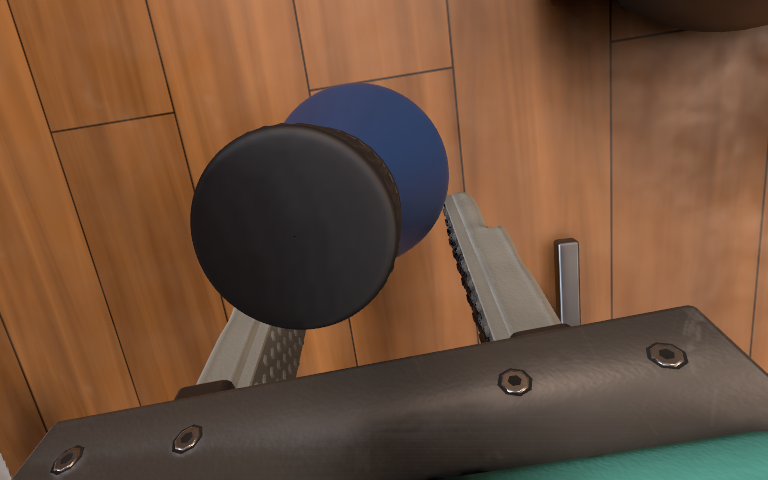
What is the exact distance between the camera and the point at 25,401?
437 mm

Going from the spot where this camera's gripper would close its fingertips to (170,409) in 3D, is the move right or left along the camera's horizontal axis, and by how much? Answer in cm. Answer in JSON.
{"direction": "left", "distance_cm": 3.4}

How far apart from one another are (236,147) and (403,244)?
0.07m

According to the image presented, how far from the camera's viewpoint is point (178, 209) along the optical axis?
14.52 inches

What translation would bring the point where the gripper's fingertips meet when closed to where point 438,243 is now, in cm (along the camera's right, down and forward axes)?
(5.1, 0.5, 20.6)

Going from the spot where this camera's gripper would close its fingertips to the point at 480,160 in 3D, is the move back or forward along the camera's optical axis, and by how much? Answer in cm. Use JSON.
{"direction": "forward", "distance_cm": 18.5}

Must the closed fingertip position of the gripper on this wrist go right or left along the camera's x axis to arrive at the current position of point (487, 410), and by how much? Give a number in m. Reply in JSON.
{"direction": "right", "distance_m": 0.016}

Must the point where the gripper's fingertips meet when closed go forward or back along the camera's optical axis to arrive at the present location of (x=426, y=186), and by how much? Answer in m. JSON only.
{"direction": "back", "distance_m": 0.040}

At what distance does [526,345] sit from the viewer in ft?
0.20

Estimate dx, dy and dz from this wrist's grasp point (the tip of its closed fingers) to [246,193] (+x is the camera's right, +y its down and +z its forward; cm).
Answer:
(-1.6, -0.4, -9.8)

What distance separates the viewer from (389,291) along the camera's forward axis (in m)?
0.37

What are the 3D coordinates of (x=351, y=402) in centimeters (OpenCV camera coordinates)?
(-0.5, 2.5, 6.1)

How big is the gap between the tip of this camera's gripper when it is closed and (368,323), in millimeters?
245

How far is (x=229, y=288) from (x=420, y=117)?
8.2cm

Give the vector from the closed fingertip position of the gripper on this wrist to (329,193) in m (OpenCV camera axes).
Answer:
(-0.005, -0.004, -0.099)

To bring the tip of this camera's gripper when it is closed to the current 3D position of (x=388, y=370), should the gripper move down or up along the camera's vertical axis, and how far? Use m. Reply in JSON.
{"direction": "down", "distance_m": 0.023}

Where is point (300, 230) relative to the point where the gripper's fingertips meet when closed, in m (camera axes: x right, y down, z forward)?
(-0.009, 0.001, -0.097)

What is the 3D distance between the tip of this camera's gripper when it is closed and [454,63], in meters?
0.23

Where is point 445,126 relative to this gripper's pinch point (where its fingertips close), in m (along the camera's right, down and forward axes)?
(0.054, -0.092, 0.180)
